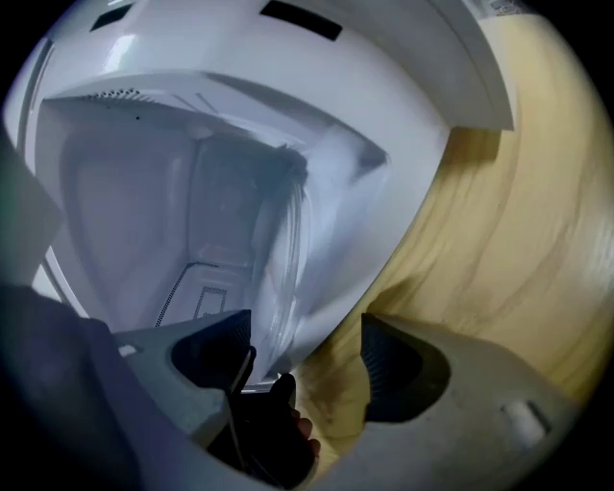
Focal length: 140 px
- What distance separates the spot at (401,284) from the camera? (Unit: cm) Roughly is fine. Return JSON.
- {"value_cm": 9}
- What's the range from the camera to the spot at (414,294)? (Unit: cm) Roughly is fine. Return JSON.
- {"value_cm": 8}
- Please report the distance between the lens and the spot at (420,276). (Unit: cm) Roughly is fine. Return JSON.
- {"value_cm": 8}
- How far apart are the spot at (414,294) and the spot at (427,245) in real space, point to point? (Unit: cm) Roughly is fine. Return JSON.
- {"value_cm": 3}
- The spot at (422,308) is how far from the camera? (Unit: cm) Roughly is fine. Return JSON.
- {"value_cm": 8}
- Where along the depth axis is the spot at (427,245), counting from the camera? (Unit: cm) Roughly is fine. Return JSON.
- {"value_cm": 8}
